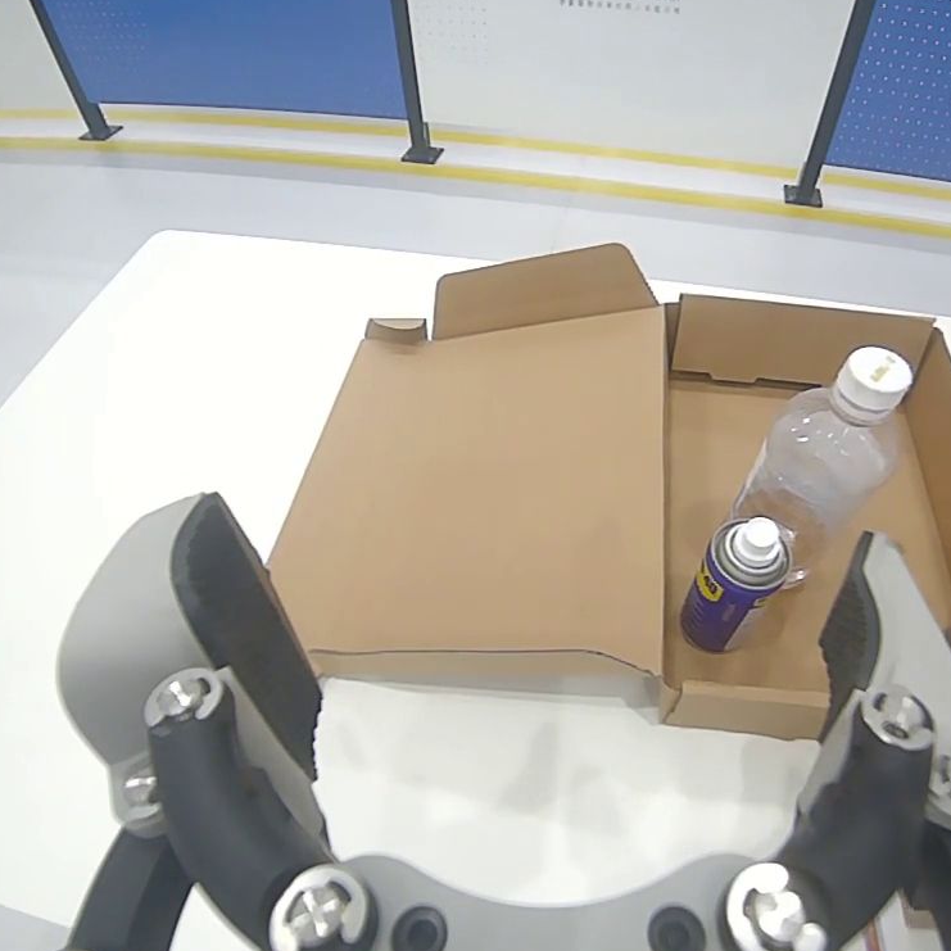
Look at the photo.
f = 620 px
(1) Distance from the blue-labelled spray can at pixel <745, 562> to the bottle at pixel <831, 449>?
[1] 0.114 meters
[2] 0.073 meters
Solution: 2
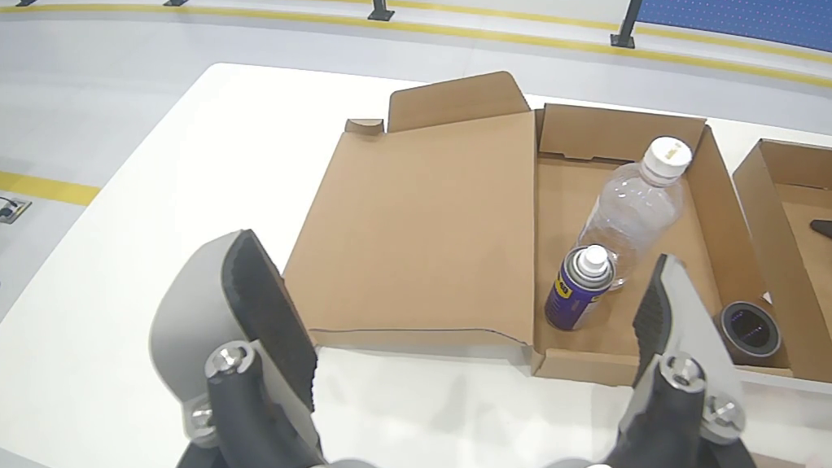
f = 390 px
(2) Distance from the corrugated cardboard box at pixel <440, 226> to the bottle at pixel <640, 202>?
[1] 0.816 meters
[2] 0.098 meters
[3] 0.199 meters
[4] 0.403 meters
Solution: 3
